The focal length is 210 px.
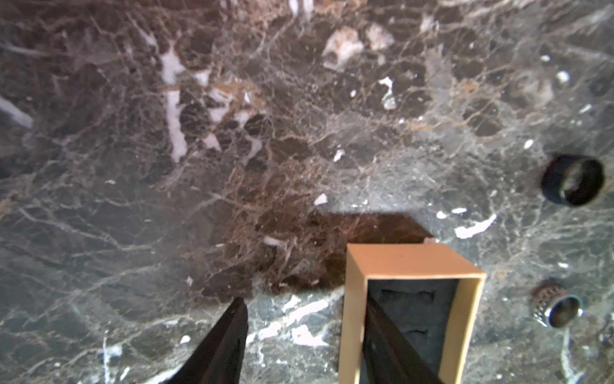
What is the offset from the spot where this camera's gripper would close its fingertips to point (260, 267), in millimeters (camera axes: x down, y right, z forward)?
(-15, -20, 8)

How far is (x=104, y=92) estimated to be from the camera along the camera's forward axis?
0.270 ft

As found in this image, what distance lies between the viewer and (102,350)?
0.106m

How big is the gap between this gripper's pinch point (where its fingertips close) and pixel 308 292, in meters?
0.013

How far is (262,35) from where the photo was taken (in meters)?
0.082

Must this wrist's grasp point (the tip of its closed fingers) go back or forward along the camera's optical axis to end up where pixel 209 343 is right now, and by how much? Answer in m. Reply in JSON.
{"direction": "back", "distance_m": 0.026}

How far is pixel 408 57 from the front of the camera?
88 millimetres

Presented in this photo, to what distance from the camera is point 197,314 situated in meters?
0.106

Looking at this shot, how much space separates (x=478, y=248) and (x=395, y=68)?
9.4cm

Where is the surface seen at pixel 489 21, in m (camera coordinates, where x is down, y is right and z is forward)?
(-0.063, 0.077, 0.088)

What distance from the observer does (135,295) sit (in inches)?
3.97

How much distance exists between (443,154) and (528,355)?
0.133m

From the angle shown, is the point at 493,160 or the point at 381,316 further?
the point at 493,160

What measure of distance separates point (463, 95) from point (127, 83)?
137 millimetres

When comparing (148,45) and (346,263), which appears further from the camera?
(346,263)

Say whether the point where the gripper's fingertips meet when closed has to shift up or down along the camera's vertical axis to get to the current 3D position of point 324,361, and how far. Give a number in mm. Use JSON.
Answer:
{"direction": "down", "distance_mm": 39}

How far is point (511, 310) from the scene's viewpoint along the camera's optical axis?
120mm

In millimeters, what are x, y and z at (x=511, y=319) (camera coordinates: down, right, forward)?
(70, 119, 122)

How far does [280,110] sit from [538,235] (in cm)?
14.3

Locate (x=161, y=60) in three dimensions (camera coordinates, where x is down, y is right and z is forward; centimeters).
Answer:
(-4.5, -5.3, 8.2)

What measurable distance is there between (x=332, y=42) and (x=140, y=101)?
0.078 m

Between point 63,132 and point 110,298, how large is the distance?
0.071 m

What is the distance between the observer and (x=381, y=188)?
0.326 ft

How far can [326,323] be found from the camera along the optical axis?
0.112 meters
